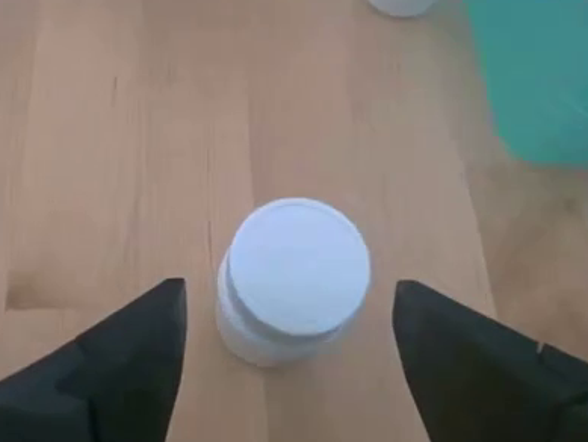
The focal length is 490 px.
- line length the point at (272, 171) to the point at (408, 115) (centimetres): 6.7
- the point at (272, 171) camera depth (centimetres): 20.0
- viewer distance to the point at (17, 294) (centimetres): 16.5
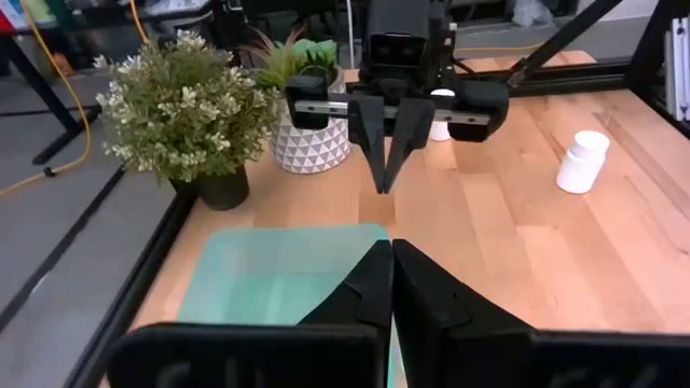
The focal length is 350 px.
- line length the point at (452, 220) to the point at (96, 143) (centimetres): 284.0
- the point at (115, 146) camera depth (centimetres): 37.4
- viewer distance to the point at (427, 219) (centimetres): 43.9
